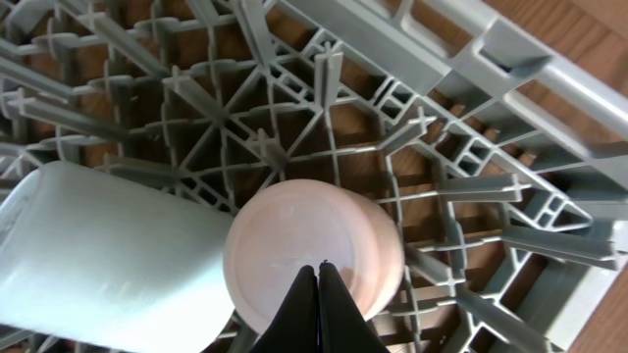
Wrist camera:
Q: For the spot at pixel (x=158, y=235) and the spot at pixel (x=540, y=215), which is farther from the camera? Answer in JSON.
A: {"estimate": "spot at pixel (x=540, y=215)"}
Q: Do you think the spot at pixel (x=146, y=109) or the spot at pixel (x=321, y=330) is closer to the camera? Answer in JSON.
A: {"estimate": "spot at pixel (x=321, y=330)"}
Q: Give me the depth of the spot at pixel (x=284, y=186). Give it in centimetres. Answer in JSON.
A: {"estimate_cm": 11.8}
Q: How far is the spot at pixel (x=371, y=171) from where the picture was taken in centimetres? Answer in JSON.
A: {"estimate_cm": 23.8}
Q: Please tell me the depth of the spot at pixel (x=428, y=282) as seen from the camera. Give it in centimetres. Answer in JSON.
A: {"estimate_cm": 22.3}
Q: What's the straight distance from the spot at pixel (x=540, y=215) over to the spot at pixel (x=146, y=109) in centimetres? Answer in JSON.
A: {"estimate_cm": 29.2}
